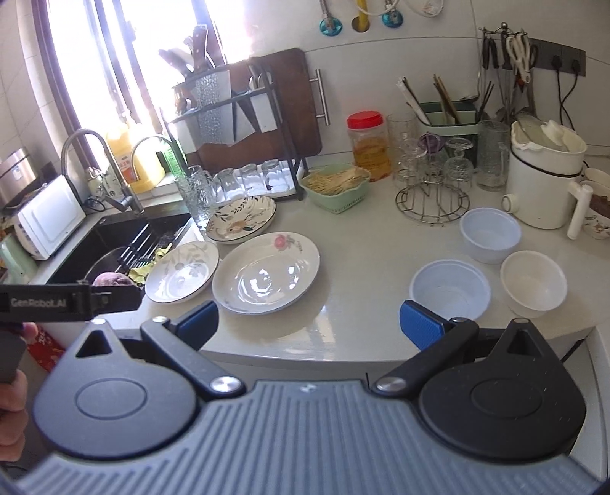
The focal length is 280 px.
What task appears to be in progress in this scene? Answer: Tidying or sorting kitchen dishes
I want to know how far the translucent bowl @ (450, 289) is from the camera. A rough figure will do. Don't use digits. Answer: thirty-nine centimetres
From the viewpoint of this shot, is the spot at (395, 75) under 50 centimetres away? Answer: no
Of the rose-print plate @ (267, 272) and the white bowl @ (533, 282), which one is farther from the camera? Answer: the rose-print plate
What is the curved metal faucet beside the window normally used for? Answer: It is normally used to supply water to the sink.
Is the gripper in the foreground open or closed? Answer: The gripper is open, with a wide gap between its two jaws.
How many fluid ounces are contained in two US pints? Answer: 32 US fluid ounces
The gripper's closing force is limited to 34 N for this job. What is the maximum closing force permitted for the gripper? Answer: 34 N
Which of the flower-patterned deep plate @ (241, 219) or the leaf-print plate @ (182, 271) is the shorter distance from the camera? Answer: the leaf-print plate
